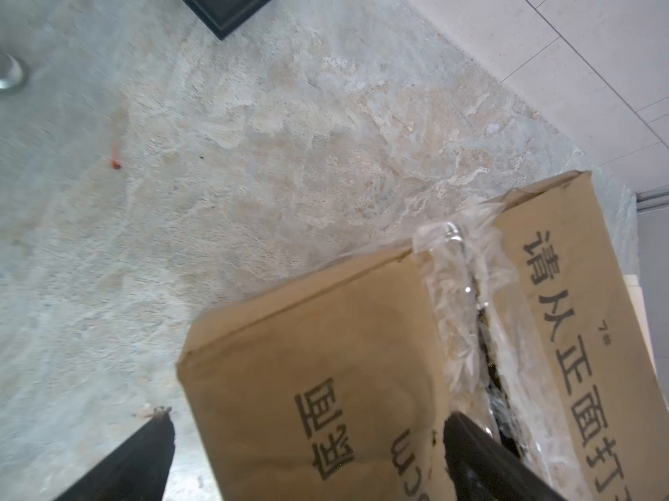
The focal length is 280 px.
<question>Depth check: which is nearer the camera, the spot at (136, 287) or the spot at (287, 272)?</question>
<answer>The spot at (136, 287).</answer>
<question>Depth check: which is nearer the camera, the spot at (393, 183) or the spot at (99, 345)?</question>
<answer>The spot at (99, 345).</answer>
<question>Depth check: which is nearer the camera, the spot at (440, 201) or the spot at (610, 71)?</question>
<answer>The spot at (440, 201).</answer>
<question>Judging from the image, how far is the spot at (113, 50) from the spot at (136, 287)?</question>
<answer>190 millimeters.</answer>
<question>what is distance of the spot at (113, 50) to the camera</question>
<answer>230 millimeters.</answer>
